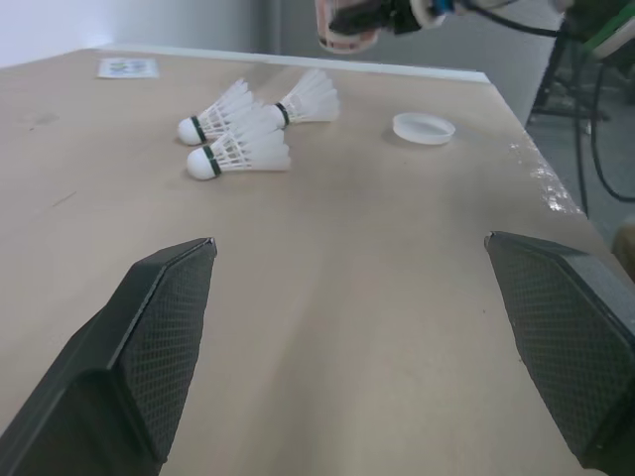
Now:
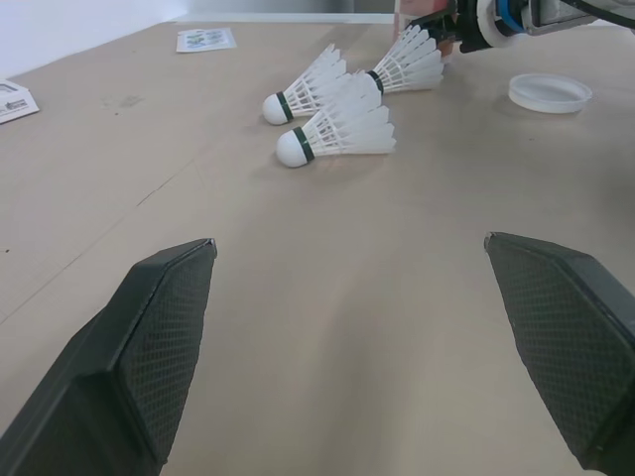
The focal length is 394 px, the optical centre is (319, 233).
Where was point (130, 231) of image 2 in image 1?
[41, 231]
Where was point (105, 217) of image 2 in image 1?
[16, 219]
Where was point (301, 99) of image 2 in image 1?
[213, 123]
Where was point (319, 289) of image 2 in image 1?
[215, 274]
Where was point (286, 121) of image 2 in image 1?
[200, 142]
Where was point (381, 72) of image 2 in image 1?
[287, 105]
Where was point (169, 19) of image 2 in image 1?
[92, 46]
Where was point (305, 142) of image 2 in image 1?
[212, 158]
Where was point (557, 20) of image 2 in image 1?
moved
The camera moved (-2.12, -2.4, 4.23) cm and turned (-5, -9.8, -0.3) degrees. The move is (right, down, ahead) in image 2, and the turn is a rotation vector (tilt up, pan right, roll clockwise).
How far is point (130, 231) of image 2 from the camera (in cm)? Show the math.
Match in image 1: (41, 231)
Lens distortion: small
Without the rotation = (41, 231) rotated by (5, 9.8, 0.3) degrees = (131, 197)
Shift in y = 197 − 231 = -34 px
Pixels from centre = 197 − 233 = -36 px
Depth = (focal length × move down − pixels from centre × move ahead) / shift = (394 × (-2.4) − (-36) × 4.23) / (-34) = (-945.6 − (-152.28)) / (-34) = -793.32 / (-34) = 23.3 cm
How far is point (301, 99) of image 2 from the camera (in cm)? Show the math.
Match in image 1: (213, 123)
Lens distortion: small
Without the rotation = (213, 123) rotated by (5, 9.8, 0.3) degrees = (281, 89)
Shift in x = 281 − 301 = -20 px
Pixels from centre = 281 − 319 = -38 px
Depth = (focal length × move right − pixels from centre × move ahead) / shift = (394 × (-2.12) − (-38) × 4.23) / (-20) = (-835.28 − (-160.74)) / (-20) = -674.54 / (-20) = 33.7 cm
